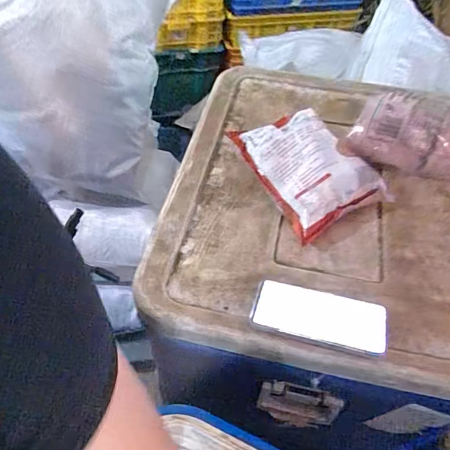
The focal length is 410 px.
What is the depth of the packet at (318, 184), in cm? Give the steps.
Edge pixels: (229, 131), (307, 244)
True size ≈ 21.8 cm
Size in the image = √((307 - 229)² + (244 - 131)²) = 137 px
Depth = focal length · true size / size in the image = 410 · 21.8 / 137 = 65.2 cm
